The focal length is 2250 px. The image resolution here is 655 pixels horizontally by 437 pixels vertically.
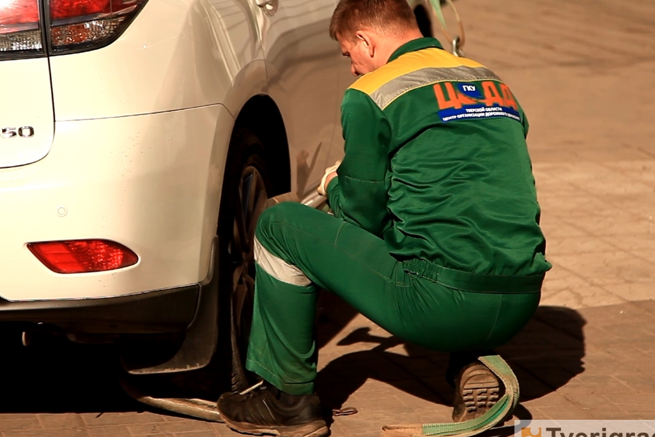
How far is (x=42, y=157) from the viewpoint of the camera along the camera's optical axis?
5968 millimetres

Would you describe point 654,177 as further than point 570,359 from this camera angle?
Yes

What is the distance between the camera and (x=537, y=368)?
8560 mm

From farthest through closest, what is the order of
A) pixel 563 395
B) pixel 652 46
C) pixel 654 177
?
pixel 652 46 > pixel 654 177 > pixel 563 395

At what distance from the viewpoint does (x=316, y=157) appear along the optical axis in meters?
8.78

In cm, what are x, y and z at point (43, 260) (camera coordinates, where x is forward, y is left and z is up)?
(603, 76, -11)

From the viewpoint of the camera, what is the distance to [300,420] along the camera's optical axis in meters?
7.18

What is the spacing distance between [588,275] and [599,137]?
563cm

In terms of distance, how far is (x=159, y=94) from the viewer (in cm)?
616

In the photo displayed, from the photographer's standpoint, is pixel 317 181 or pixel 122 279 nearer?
pixel 122 279

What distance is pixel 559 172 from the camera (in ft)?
47.3

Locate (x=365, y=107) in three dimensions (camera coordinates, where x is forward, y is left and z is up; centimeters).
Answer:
(651, -11, 32)

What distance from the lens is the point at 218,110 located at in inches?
259

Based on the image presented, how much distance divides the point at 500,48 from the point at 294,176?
1489cm

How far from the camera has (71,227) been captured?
599 cm

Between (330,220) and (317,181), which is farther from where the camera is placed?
(317,181)

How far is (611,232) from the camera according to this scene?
473 inches

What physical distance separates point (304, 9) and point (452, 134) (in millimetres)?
1726

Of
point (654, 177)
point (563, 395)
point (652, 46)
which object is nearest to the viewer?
point (563, 395)

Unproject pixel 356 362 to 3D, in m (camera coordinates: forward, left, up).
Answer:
(8.63, -0.11, -0.55)

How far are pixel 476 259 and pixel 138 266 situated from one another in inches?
41.1

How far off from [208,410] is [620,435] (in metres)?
1.35

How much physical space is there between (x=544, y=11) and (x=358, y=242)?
20.9 m
